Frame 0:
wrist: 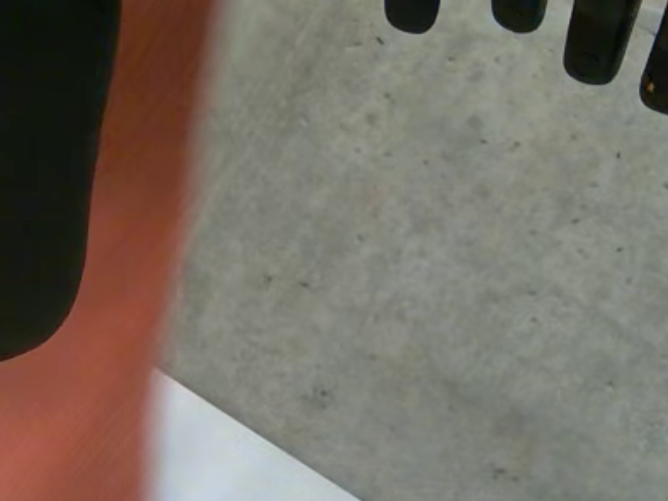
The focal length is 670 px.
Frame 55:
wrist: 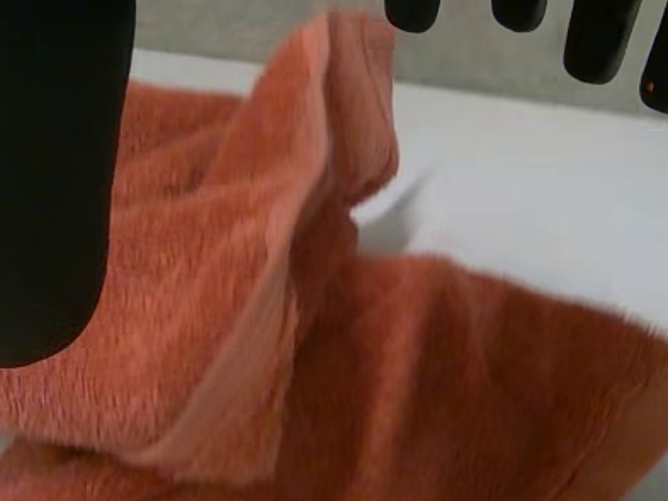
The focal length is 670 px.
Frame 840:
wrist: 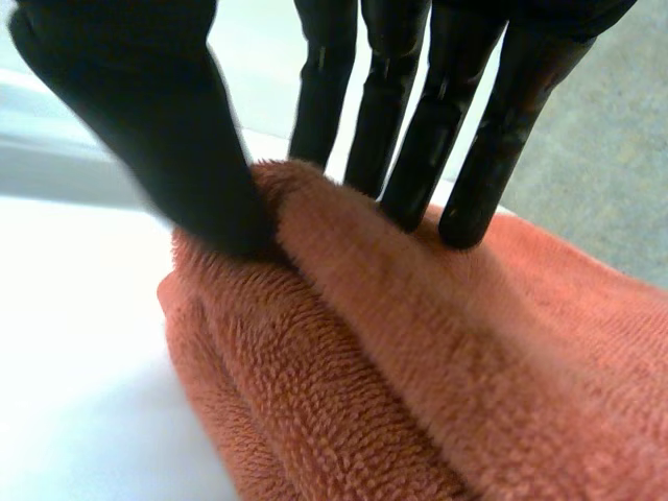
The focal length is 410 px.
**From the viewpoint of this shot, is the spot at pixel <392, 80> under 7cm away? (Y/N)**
N

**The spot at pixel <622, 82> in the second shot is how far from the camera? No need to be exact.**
61cm

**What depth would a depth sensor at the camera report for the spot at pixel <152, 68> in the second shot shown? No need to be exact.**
74cm

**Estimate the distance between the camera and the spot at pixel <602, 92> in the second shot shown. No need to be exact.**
62cm

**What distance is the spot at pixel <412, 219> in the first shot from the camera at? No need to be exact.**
68cm

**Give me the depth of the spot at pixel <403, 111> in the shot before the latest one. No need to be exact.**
62cm

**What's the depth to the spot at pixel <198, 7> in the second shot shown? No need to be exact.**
77cm

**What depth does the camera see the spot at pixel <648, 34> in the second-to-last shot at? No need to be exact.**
59cm

